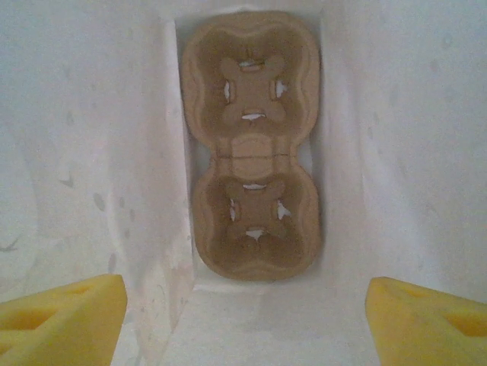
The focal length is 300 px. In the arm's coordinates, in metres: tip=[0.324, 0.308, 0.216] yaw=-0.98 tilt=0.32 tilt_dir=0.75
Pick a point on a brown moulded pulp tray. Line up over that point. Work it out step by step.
Brown moulded pulp tray: pixel (239, 57)
Spot straight below the gripper: (255, 187)
Gap right in the picture ≈ -0.015 m
Gap up in the picture ≈ 0.116 m
Picture right, in the arm's axes = (cos(yaw), sin(yaw)) = (cos(-0.98), sin(-0.98)) = (0.557, -0.830)
Picture up, in the arm's axes = (-sin(yaw), cos(yaw)) = (0.830, 0.557)
Move = gap right × picture right + gap up × picture up = -0.015 × (0.557, -0.830) + 0.116 × (0.830, 0.557) = (0.088, 0.077) m
Goal = tip + move = (0.324, 0.308) + (0.088, 0.077) = (0.412, 0.385) m
Length of the move = √(0.088² + 0.077²) = 0.117 m
Lined up before moving (within 0.02 m)? 0.117 ≥ 0.02, so no
